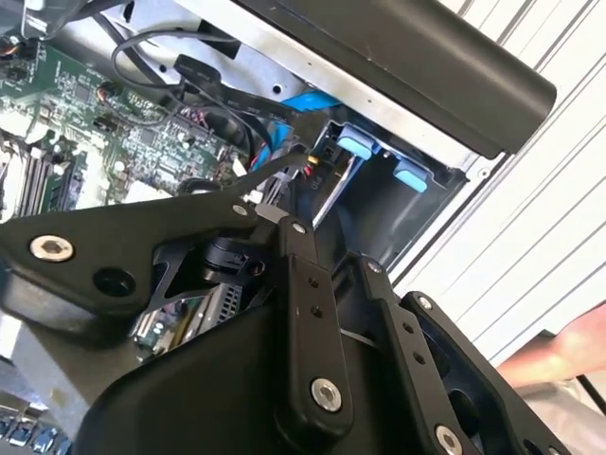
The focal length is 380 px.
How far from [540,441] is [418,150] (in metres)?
0.129

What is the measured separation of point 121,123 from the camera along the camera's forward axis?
320 millimetres

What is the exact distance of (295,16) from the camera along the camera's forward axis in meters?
0.140

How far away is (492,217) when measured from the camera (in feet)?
1.151

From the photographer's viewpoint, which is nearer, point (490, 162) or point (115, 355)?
point (115, 355)

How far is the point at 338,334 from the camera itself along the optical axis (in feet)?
0.266

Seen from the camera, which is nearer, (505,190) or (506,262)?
(505,190)

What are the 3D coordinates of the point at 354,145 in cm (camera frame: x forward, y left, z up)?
(17.3, -2.4, 3.7)

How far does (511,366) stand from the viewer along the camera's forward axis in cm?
53.3

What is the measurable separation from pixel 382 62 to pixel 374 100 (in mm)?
15

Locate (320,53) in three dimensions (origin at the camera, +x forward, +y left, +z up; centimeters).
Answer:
(14.6, -0.7, 6.7)

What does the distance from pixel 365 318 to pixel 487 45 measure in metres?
0.121

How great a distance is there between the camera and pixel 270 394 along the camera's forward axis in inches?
2.70

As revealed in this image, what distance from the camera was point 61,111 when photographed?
318mm

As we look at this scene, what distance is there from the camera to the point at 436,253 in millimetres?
376

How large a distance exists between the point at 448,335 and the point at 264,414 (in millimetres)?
65
